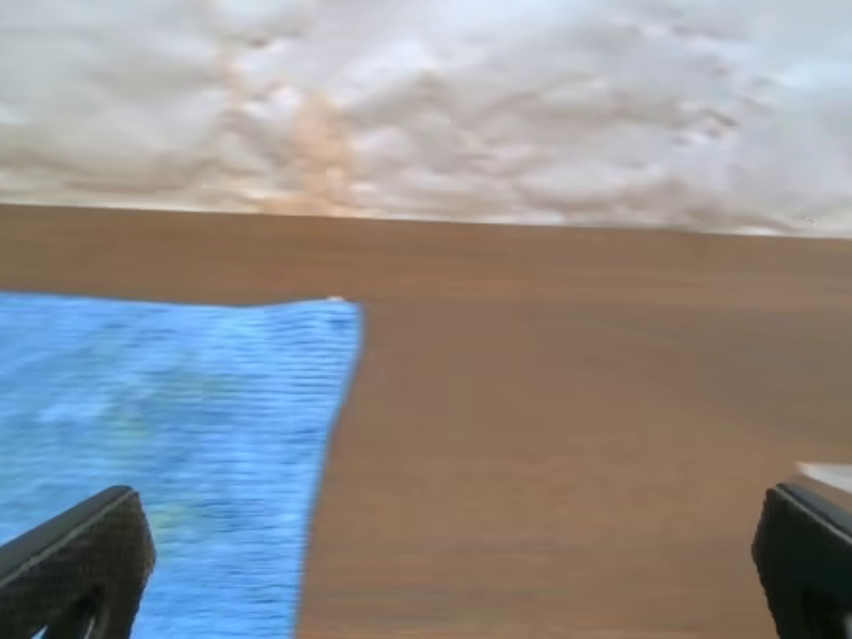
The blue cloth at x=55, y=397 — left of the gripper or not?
Yes.
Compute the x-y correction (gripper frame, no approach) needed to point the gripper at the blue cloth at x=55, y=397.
24.2 cm left / 14.7 cm down.
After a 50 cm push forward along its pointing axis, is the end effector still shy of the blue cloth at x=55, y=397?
No.
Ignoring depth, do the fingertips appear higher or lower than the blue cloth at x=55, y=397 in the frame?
Lower.
